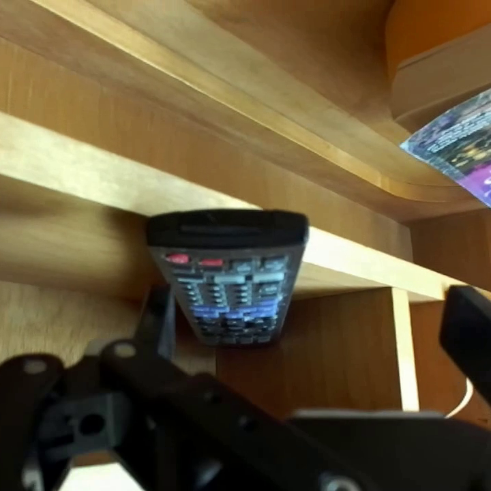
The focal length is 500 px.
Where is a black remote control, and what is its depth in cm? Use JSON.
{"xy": [225, 251], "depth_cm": 13.8}
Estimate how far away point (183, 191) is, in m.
0.178
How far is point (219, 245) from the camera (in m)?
0.137
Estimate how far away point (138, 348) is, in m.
0.115
